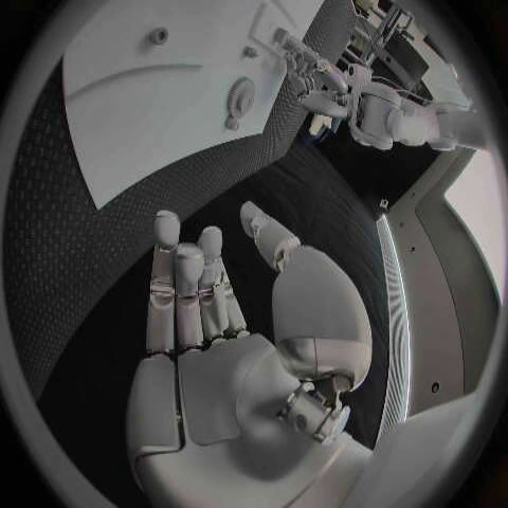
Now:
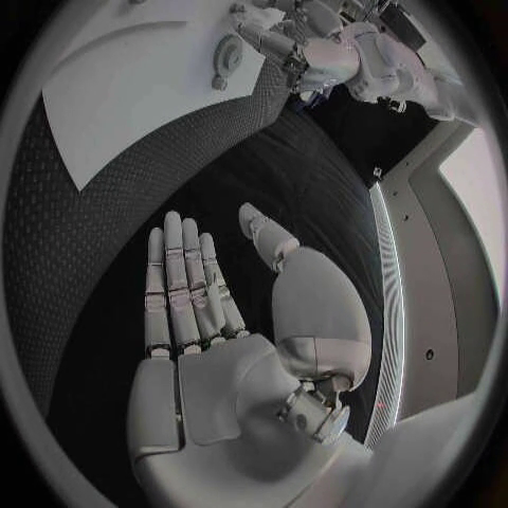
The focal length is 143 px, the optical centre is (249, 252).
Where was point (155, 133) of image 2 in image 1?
[171, 166]
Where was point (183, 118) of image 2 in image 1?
[198, 153]
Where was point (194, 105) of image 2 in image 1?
[208, 142]
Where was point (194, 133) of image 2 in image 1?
[207, 167]
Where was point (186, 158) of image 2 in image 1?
[199, 189]
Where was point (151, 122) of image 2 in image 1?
[169, 155]
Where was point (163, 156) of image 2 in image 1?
[178, 186]
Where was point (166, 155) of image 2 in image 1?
[181, 185]
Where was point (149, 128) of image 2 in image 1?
[167, 161]
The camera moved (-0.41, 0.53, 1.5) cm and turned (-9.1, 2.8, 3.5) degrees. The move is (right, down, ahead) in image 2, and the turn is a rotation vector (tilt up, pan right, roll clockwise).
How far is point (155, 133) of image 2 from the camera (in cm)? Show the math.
Same point in image 1: (171, 166)
Lens distortion: too large to triangulate
Estimated depth ≈ 14.4 cm
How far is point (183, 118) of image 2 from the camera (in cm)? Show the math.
Same point in image 1: (198, 153)
Lens distortion: too large to triangulate
Estimated depth ≈ 17.1 cm
